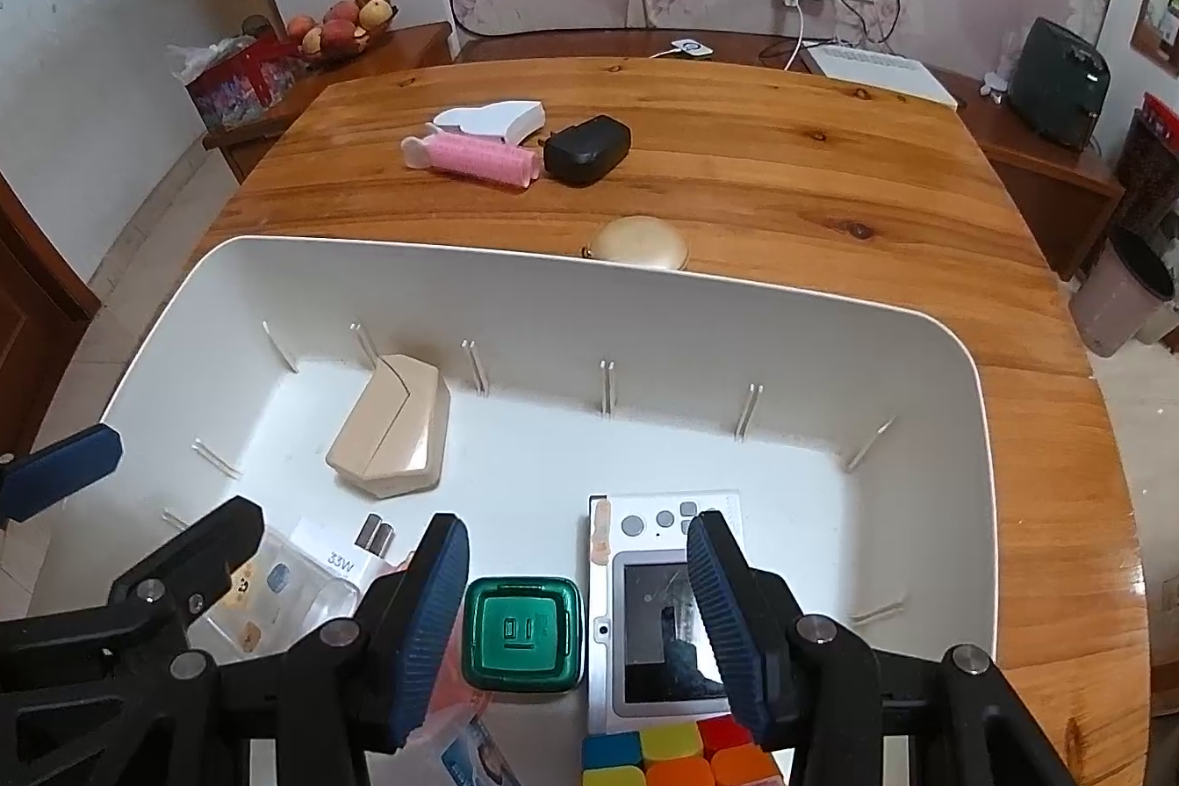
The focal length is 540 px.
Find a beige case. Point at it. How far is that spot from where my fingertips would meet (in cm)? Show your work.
Where the fingertips would meet: pixel (584, 534), depth ~ 12.9 cm
Beige case: pixel (397, 425), depth ~ 21.4 cm
Forward = object depth - fingertip depth = 21.4 - 12.9 = 8.5 cm
Right of the fingertips ~ -7.6 cm
Down from the fingertips ~ -2.0 cm
Total distance = sqrt(forward**2 + right**2 + down**2) = sqrt(8.5**2 + (-7.6)**2 + (-2.0)**2) = 11.6 cm
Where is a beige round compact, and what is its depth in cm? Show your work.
Location: (643, 242)
Edges: (596, 233), (687, 249)
Apparent span = sqrt((687 - 596)**2 + (249 - 233)**2) = 92 px
Actual span ~ 4.9 cm
Depth = focal length * actual span / apparent span = 540 * 4.9 / 92 = 28.8 cm
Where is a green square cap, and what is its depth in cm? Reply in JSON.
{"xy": [524, 636], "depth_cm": 15.3}
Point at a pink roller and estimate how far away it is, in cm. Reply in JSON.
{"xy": [476, 162], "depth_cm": 32.8}
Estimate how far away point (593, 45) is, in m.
1.089
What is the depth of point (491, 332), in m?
0.214
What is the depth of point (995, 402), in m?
0.222
